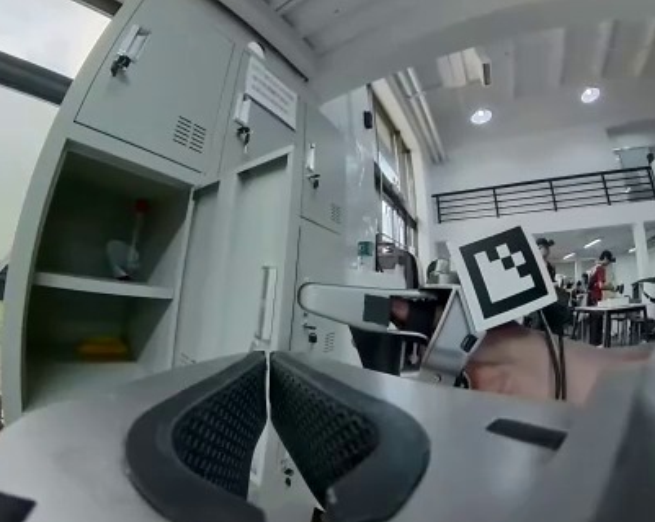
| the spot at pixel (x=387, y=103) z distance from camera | 441.1 centimetres |
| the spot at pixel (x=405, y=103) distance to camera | 466.5 centimetres |
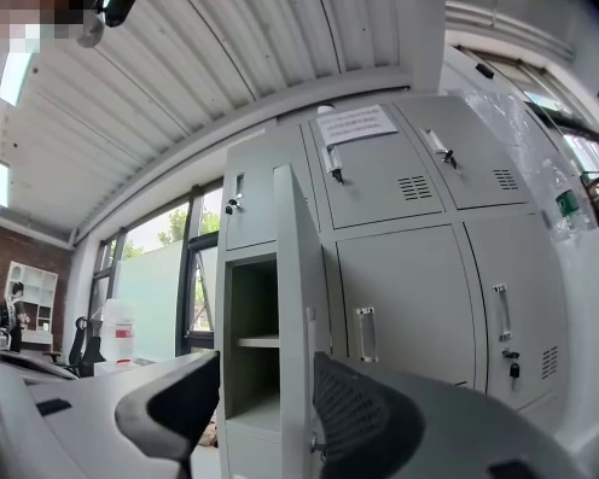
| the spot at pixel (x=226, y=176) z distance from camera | 59.0 centimetres |
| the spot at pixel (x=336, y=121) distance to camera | 54.8 centimetres |
